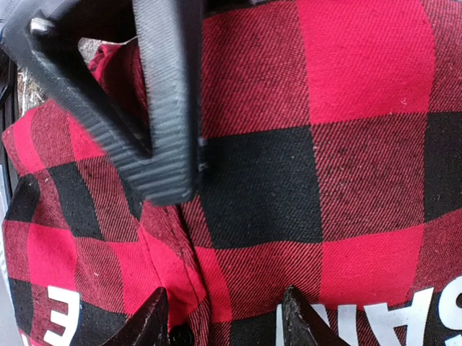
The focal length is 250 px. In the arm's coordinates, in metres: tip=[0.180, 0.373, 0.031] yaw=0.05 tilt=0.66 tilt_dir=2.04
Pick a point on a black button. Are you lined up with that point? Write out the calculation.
Black button: pixel (182, 336)
Where the gripper would land, going straight down: (225, 298)
Offset right in the picture ≈ -0.017 m
Offset up in the picture ≈ -0.019 m
Picture right, in the arm's axes = (cos(yaw), sin(yaw)) = (cos(0.05), sin(0.05)) = (0.999, 0.050)
Picture up, in the arm's axes = (-sin(yaw), cos(yaw)) = (-0.050, 0.999)
Move = offset right × picture right + offset up × picture up = -0.017 × (0.999, 0.050) + (-0.019) × (-0.050, 0.999) = (-0.016, -0.020) m
New position = tip + move = (0.180, 0.373) + (-0.016, -0.020) = (0.164, 0.353) m
Distance to move = √((-0.016)² + (-0.020)²) = 0.026 m
Lined up (within 0.02 m)? 0.026 ≥ 0.02, so no
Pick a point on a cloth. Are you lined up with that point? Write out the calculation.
Cloth: pixel (329, 196)
Where the gripper would land, going straight down: (225, 298)
Offset right in the picture ≈ 0.041 m
Offset up in the picture ≈ 0.041 m
Picture right, in the arm's axes = (cos(yaw), sin(yaw)) = (cos(0.05), sin(0.05)) = (0.999, 0.050)
Picture up, in the arm's axes = (-sin(yaw), cos(yaw)) = (-0.050, 0.999)
Move = offset right × picture right + offset up × picture up = 0.041 × (0.999, 0.050) + 0.041 × (-0.050, 0.999) = (0.039, 0.043) m
New position = tip + move = (0.180, 0.373) + (0.039, 0.043) = (0.219, 0.416) m
Distance to move = √(0.039² + 0.043²) = 0.058 m
Lined up (within 0.02 m)? 0.058 ≥ 0.02, so no
